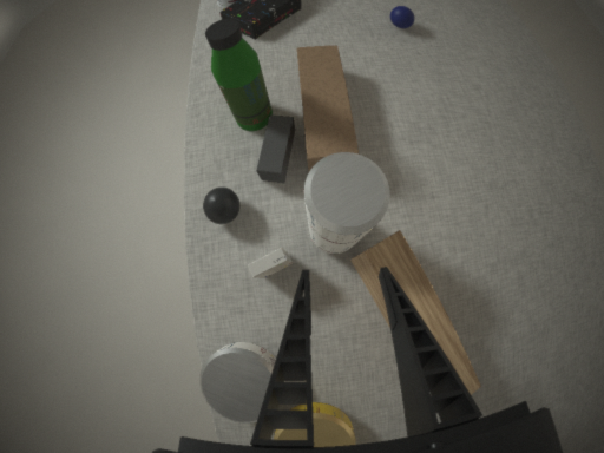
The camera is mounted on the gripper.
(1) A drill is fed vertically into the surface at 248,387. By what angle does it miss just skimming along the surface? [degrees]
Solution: 90°
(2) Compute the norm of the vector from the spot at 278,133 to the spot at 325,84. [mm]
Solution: 76 mm
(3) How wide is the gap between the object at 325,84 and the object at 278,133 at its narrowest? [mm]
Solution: 11 mm
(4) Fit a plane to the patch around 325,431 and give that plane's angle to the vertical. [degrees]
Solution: 90°
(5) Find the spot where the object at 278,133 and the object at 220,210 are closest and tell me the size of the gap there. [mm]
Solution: 31 mm
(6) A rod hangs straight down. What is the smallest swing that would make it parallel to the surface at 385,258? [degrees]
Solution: 90°
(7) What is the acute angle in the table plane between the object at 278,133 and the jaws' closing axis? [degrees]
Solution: 80°
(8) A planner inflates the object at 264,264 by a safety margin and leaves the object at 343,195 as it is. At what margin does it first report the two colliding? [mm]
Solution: 29 mm
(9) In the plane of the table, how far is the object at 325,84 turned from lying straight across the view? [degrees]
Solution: 86°
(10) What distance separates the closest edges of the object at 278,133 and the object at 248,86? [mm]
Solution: 9 mm
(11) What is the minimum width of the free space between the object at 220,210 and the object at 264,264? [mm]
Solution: 54 mm
